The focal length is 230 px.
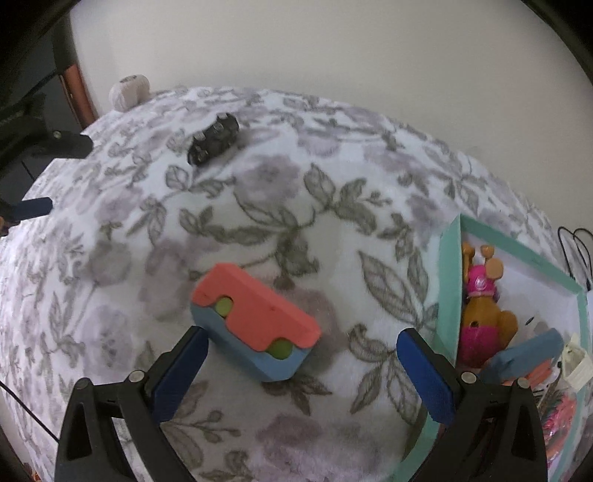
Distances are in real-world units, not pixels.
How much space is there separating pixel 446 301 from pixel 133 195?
0.953 feet

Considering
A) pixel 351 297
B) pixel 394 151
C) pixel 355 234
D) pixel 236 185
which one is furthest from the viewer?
pixel 394 151

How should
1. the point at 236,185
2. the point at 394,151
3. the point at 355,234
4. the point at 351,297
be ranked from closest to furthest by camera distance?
the point at 351,297 → the point at 355,234 → the point at 236,185 → the point at 394,151

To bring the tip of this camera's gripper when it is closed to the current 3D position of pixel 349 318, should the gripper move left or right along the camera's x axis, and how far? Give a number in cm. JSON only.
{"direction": "right", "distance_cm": 2.8}

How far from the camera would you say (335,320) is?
0.130 meters

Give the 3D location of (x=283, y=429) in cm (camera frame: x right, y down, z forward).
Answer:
(-0.9, 9.2, 9.9)

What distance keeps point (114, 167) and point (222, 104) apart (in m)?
0.190

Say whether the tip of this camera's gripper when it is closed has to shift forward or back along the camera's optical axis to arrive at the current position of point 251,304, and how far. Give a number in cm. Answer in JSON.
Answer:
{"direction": "back", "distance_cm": 2.0}

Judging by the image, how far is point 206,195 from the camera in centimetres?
17.9

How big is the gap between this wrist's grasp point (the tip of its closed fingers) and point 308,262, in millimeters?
41

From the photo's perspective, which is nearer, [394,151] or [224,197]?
[224,197]

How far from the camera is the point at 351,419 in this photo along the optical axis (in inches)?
4.01

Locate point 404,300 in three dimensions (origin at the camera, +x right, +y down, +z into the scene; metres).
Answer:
(0.068, 0.026, 0.136)

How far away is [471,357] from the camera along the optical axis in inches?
3.50

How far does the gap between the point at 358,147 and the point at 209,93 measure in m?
0.322

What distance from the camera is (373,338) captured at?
12.5cm

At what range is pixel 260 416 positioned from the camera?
0.337 feet

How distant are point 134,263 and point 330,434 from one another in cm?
18.2

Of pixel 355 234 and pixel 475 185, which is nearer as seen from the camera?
pixel 355 234

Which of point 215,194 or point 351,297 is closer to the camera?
point 351,297

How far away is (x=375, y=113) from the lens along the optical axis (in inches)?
10.35

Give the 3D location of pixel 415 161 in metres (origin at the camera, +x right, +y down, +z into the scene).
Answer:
(0.125, -0.108, 0.208)

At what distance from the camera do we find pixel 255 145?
21.4 centimetres

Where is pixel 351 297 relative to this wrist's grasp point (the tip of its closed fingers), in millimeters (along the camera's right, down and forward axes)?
(30, -14, 8)

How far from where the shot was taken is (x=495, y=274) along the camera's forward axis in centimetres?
8.7

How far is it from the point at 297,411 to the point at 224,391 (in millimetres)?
43

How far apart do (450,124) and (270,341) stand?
0.361 metres
